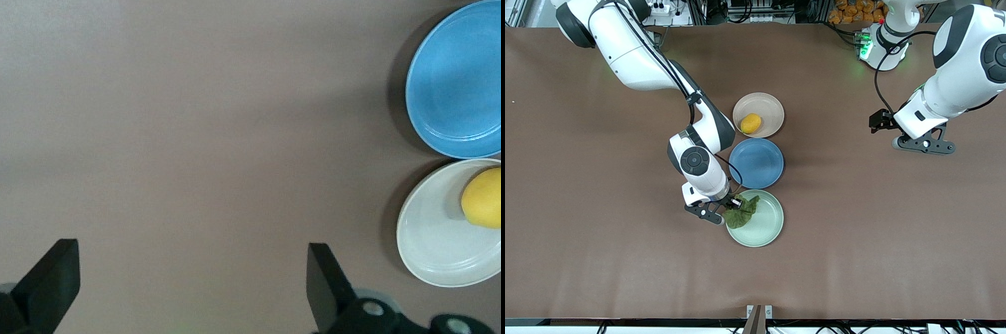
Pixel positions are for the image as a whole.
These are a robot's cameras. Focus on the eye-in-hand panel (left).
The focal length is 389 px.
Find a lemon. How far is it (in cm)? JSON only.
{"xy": [495, 197], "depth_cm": 47.7}
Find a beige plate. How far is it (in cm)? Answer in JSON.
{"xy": [439, 246], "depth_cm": 54.2}
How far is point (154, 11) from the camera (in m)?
0.44
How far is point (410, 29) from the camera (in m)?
0.47
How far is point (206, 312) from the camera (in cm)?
55.3
